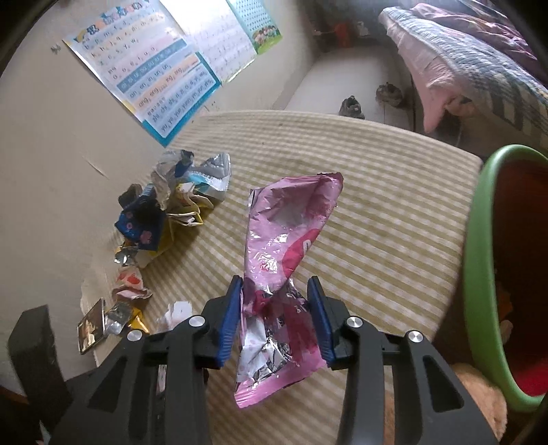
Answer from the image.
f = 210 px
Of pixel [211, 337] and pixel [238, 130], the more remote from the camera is pixel [238, 130].
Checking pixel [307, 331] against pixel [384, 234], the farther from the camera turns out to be pixel [384, 234].
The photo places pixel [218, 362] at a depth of 0.064 m.
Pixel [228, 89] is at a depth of 0.764 m.
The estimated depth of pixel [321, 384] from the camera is 0.118 m.
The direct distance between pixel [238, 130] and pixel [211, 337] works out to 0.320 m.
